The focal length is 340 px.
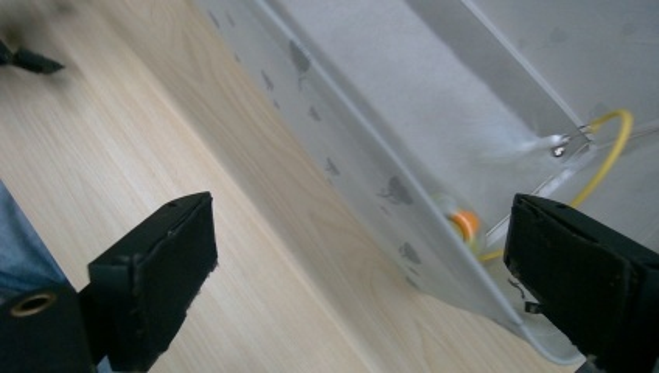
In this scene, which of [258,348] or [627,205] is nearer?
[627,205]

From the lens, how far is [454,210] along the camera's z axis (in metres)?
0.367

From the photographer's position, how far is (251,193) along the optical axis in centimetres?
37.0

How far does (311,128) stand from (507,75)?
27.6 cm

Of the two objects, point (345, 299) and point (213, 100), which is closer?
point (345, 299)

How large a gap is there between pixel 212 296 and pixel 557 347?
0.983 ft

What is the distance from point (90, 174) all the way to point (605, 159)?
54.9cm

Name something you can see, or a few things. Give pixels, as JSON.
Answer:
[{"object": "thin yellow cord", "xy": [610, 159]}]

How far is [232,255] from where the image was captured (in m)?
0.358

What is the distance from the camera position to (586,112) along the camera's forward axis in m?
0.376

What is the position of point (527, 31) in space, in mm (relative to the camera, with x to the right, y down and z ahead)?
(225, -175, 380)

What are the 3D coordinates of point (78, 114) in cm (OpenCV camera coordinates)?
(-28.4, -8.2, 38.0)

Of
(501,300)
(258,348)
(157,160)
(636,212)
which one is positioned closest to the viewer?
(501,300)

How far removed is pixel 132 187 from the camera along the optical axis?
0.367 metres

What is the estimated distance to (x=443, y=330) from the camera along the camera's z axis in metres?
0.353

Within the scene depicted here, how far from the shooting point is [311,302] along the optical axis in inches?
13.88

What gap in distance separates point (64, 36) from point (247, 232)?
32.5 centimetres

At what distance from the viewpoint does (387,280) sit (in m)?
0.359
